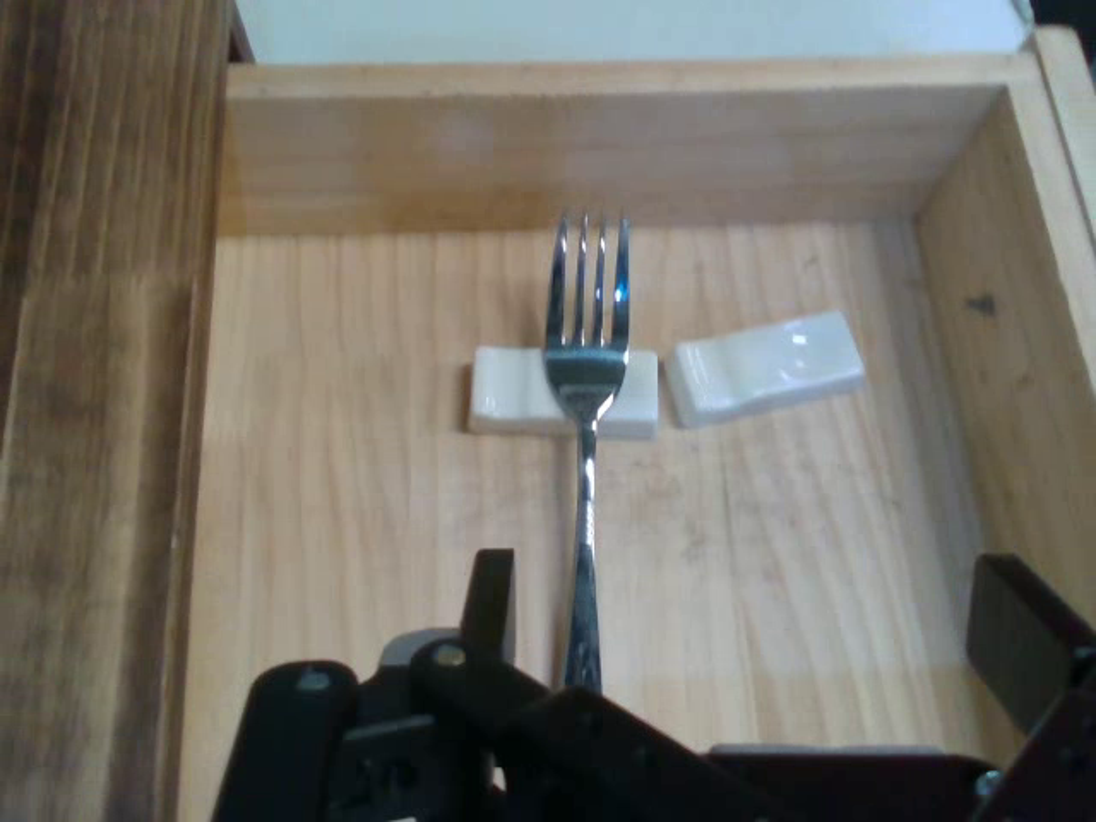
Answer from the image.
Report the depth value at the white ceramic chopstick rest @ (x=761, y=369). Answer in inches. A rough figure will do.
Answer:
Around 16 inches.
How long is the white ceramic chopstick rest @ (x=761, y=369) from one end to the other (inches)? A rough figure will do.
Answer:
Around 3 inches.
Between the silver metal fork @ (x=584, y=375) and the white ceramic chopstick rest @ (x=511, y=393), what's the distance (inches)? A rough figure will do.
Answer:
Around 1 inch.
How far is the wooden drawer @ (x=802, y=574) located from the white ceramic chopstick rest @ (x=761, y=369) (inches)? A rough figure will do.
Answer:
Around 3 inches.
